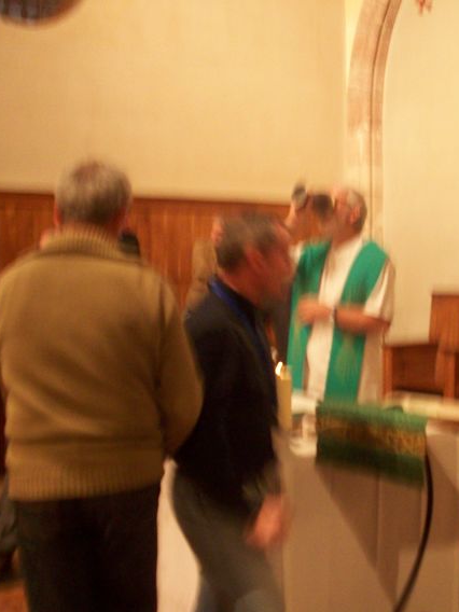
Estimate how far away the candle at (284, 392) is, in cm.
330.0
